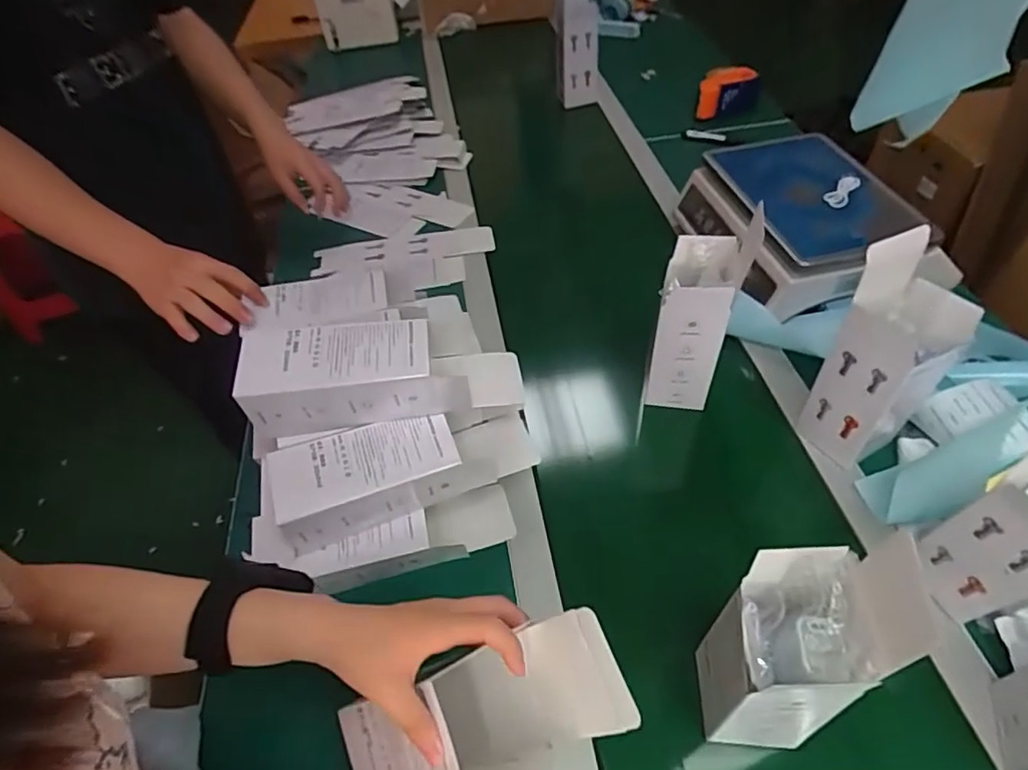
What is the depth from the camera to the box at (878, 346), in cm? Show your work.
Edges: (929, 227), (834, 461)
Physical size across the line of sight ≈ 24.8 cm
Size in pixels = √((929 − 834)² + (461 − 227)²) = 253 px
Focal length ≈ 570 px
Distance from the camera = focal length × physical size / size in pixels = 570 × 24.8 / 253 = 55.9 cm
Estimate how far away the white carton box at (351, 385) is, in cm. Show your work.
Edges: (236, 402), (465, 379)
Physical size across the line of sight ≈ 20.8 cm
Size in pixels = √((465 − 236)² + (402 − 379)²) = 230 px
Distance from the camera = focal length × physical size / size in pixels = 570 × 20.8 / 230 = 51.5 cm
